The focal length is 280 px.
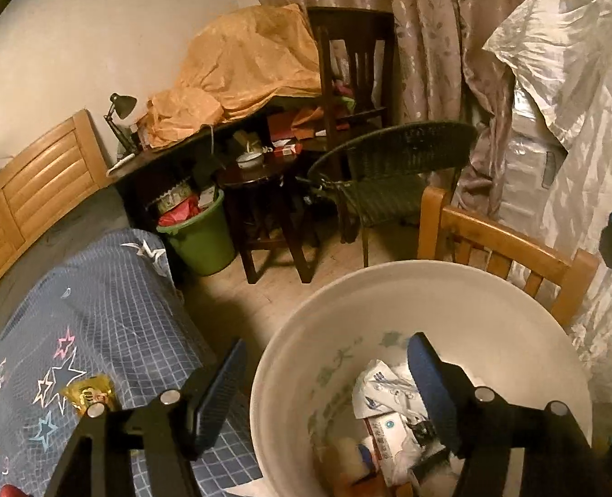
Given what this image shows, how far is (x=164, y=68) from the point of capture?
1.335m

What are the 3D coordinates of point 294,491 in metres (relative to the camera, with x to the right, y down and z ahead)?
(-0.011, 0.155, 0.129)

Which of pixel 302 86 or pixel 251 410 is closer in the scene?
pixel 251 410

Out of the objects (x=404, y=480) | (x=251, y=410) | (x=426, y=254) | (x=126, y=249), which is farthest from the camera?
(x=126, y=249)

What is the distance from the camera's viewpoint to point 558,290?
0.776ft

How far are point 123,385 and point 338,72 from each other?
1189 millimetres

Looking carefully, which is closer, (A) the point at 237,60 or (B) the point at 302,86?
(B) the point at 302,86

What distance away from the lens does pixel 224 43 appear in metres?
1.087

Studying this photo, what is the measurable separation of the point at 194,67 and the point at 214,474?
5.801 feet

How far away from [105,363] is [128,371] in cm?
5.0

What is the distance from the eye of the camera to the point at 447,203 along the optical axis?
0.337 m

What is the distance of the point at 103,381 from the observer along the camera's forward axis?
210 mm

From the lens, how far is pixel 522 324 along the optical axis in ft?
0.578

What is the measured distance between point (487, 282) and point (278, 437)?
0.214 metres

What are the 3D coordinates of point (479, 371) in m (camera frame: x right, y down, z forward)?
(0.185, 0.130, 0.235)

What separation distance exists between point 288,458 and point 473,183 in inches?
40.04

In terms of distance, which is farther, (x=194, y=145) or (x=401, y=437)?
(x=194, y=145)

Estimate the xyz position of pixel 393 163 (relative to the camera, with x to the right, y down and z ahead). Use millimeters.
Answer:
(204, -205, 622)

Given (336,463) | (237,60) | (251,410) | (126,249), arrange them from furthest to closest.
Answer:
(237,60) → (126,249) → (336,463) → (251,410)

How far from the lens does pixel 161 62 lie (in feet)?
4.266

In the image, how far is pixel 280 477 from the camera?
0.132m

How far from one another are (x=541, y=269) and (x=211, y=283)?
3.873ft

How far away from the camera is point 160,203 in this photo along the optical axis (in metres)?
1.040
